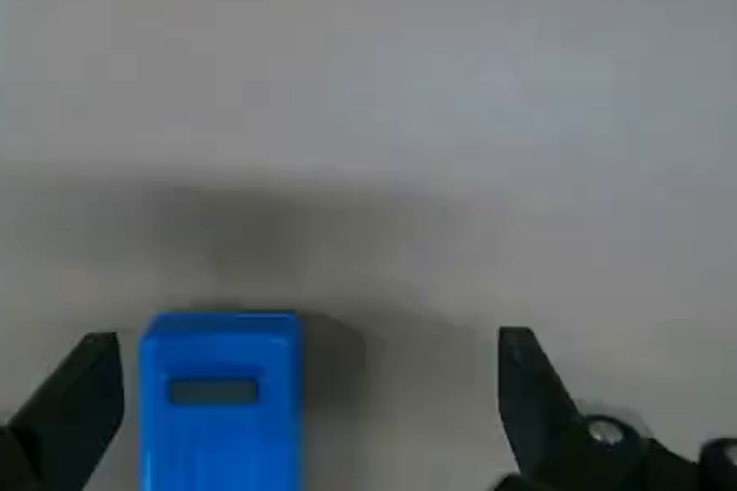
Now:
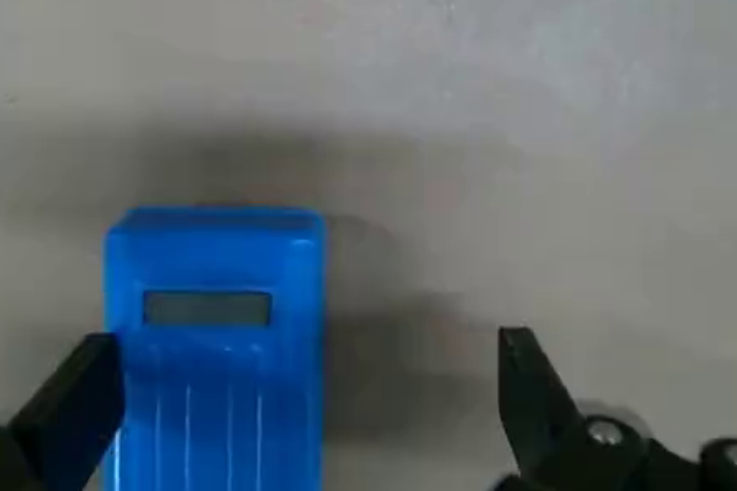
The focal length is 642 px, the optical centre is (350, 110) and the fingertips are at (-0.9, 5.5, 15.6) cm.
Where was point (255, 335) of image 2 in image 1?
[247, 409]
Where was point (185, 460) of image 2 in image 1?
out of view
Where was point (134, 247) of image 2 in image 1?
[160, 348]
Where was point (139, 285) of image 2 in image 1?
[164, 375]
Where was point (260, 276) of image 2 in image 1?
[249, 365]
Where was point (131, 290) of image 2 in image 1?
[158, 379]
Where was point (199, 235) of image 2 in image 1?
[206, 337]
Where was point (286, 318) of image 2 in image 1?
[270, 396]
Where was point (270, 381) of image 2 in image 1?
[258, 442]
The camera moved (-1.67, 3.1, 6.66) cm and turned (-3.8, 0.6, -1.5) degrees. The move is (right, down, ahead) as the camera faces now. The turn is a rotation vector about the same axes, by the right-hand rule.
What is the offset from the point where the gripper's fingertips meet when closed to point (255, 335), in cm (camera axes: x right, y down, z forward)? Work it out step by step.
In image 1: (247, 409)
Lens distortion: small, but the shift is too small to rely on once the turn is undone
Depth by eye ≈ 15.2 cm
Right of the camera = (x - centre x) · depth / focal length = (255 - 350) · 15.2 / 642 = -2.2 cm
Down from the camera = (y - centre y) · depth / focal length = (335 - 110) · 15.2 / 642 = 5.3 cm
From the fingertips = (right, down, depth) - fingertips = (-2.2, 5.3, 15.2) - (-0.9, 5.5, 15.6) = (-1.3, -0.2, -0.4) cm
If I closed now, would that point be between the fingertips? yes
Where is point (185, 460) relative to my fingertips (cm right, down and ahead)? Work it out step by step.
In image 1: out of view, so can't triangulate
Depth by eye ≈ 15.1 cm
Right of the camera = (x - centre x) · depth / focal length = (185 - 350) · 15.1 / 642 = -3.9 cm
Down from the camera = (y - centre y) · depth / focal length = (460 - 110) · 15.1 / 642 = 8.2 cm
From the fingertips = (right, down, depth) - fingertips = (-3.9, 8.2, 15.1) - (-0.9, 5.5, 15.6) = (-3.0, 2.7, -0.5) cm
If I closed now, would that point be between the fingertips? no
